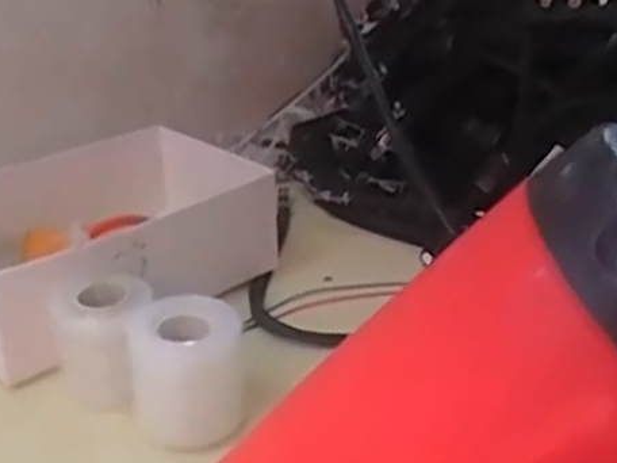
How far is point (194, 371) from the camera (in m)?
0.455
